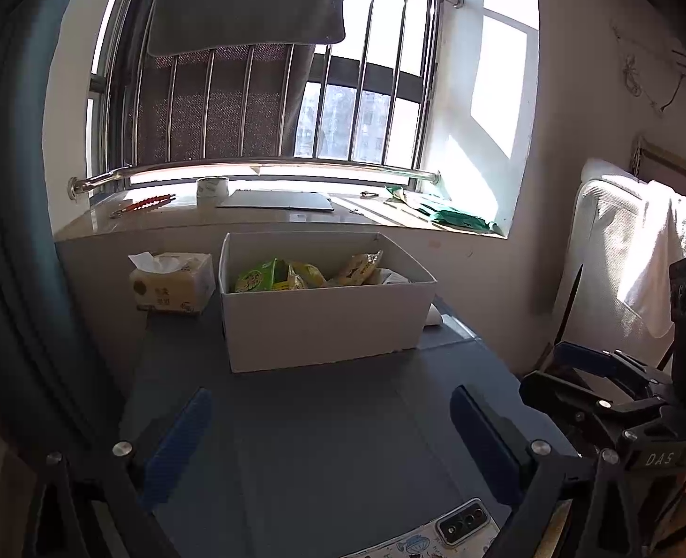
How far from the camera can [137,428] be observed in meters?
0.231

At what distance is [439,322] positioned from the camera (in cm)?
50.2

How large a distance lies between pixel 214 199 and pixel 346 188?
488 millimetres

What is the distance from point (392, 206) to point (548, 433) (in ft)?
2.297

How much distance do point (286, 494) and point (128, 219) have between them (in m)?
0.631

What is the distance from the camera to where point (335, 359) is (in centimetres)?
38.9

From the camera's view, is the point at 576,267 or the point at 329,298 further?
the point at 576,267

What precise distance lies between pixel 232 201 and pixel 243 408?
538mm

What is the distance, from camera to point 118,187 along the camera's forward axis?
2.633ft

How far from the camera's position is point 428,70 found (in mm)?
923

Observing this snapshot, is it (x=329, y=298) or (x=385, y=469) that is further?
(x=329, y=298)

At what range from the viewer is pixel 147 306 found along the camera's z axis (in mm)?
413

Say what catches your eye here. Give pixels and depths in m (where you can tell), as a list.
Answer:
- windowsill (274, 212): 0.607 m
- cartoon case (419, 550)
- white cardboard box (325, 325): 0.353 m
- tissue pack (173, 283): 0.401 m
- grey table (316, 438): 0.276 m

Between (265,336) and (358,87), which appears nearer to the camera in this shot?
(265,336)

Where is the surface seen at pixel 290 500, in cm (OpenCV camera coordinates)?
(-4.7, 20.3, 20.6)

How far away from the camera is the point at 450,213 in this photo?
0.742m

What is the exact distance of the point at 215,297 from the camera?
1.615 feet

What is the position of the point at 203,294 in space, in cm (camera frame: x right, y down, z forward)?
(-23.5, 2.3, 44.6)
